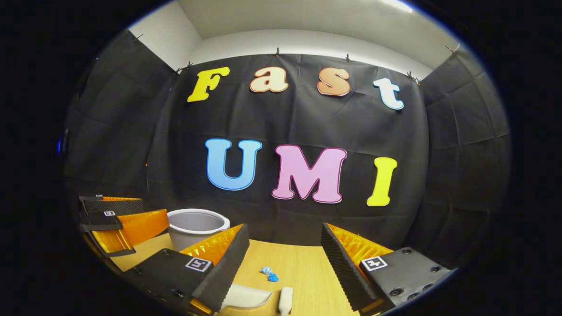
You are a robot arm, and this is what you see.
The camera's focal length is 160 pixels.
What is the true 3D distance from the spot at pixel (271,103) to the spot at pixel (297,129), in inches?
Around 8 in.
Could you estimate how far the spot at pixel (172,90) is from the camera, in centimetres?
The camera is 87 cm from the spot at pixel (172,90).
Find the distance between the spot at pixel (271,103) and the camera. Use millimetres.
Around 753 mm.
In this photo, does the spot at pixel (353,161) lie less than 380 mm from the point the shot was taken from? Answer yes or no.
No
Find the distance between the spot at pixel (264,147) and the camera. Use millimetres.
755 mm from the camera.
